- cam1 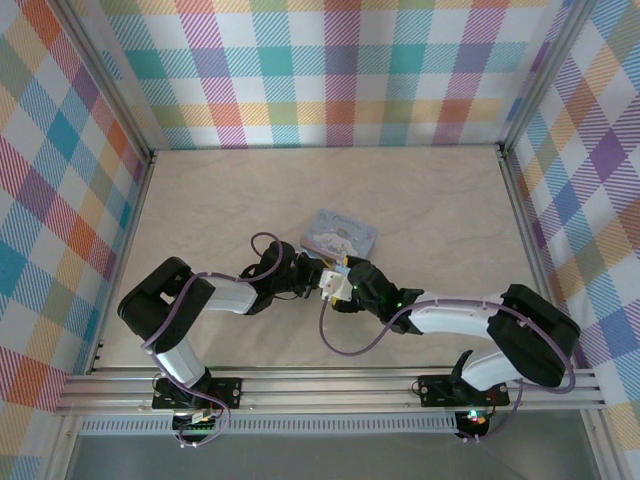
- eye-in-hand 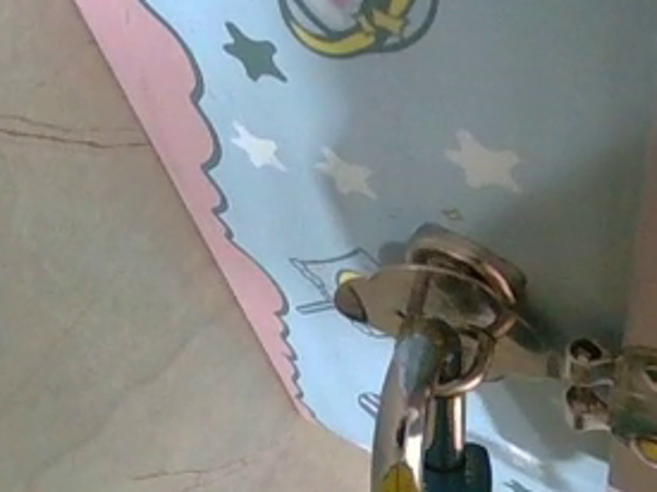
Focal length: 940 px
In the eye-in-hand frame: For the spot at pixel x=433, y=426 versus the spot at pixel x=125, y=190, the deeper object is the spot at pixel x=125, y=190.
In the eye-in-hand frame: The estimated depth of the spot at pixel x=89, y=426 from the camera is 4.8 in.
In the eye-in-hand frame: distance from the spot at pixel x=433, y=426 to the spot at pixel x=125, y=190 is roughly 1.9 in
